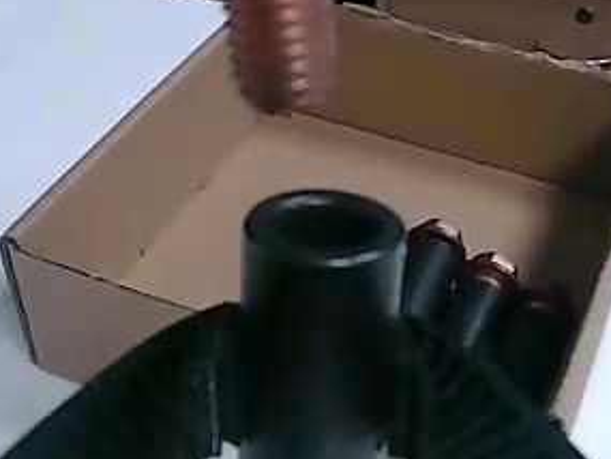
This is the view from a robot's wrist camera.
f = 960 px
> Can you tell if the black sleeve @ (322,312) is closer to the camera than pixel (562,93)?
Yes
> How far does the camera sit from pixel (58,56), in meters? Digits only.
0.428
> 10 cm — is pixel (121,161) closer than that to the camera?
No
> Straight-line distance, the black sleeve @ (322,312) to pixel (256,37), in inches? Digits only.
1.5
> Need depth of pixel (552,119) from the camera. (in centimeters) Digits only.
34.7
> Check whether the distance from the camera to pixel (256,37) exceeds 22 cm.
No
